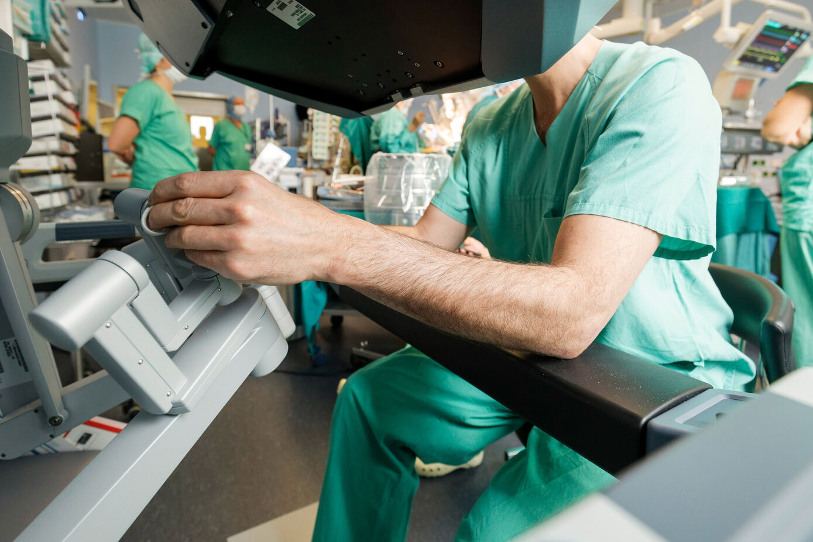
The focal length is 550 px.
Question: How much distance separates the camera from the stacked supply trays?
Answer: roughly 229 cm

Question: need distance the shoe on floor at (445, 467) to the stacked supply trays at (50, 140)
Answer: roughly 206 cm

